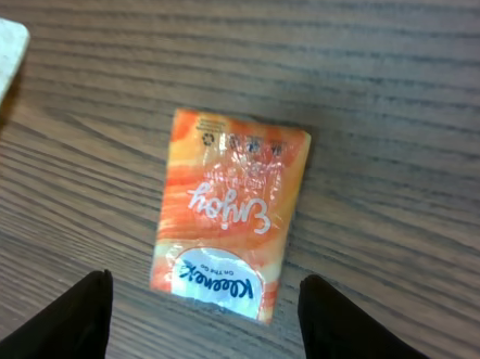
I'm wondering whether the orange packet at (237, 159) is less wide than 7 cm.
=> Yes
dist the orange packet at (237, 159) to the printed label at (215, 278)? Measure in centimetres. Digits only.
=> 4.6
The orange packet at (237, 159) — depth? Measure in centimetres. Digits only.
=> 12.8
